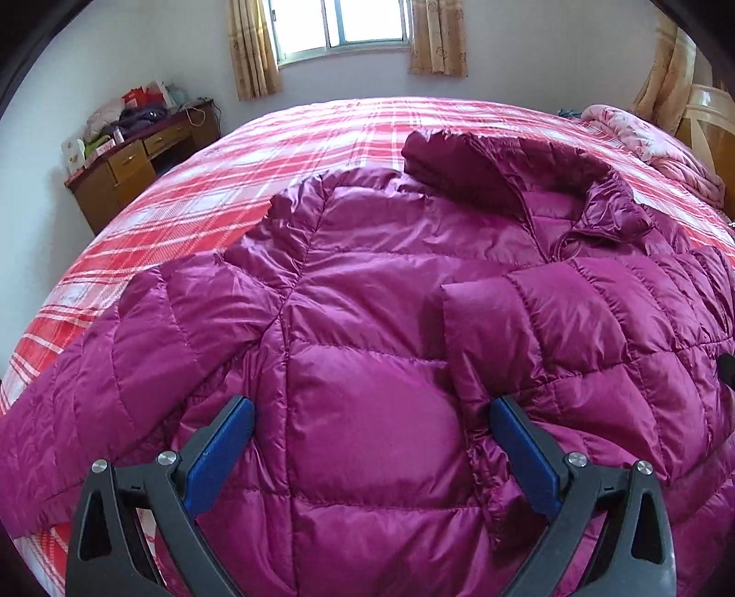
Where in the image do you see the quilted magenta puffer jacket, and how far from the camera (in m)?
[368, 322], 0.118 m

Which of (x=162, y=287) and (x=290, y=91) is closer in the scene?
(x=162, y=287)

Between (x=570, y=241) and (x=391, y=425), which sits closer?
(x=391, y=425)

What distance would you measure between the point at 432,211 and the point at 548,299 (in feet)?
0.340

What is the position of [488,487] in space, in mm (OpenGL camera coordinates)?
(38, -55, -74)

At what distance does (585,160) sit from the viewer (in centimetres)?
18.5

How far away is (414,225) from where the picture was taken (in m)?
0.172

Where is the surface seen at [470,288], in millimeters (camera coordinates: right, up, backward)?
(44, 12, -118)

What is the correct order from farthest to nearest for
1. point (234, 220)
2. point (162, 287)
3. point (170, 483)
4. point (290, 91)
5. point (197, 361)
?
point (290, 91) > point (234, 220) > point (162, 287) > point (197, 361) > point (170, 483)

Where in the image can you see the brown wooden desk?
[133,170]

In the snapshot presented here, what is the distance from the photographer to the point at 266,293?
0.431ft

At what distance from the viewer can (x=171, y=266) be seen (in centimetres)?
16.3

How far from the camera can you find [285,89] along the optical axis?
1504mm

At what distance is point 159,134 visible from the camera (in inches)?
44.56

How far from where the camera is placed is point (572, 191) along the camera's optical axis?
207 mm

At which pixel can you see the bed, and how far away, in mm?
(257, 152), 438 mm

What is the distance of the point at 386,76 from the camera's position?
4.621ft

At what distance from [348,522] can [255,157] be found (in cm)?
52.6

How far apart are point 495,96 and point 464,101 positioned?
1.046 metres

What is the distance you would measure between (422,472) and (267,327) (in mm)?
86
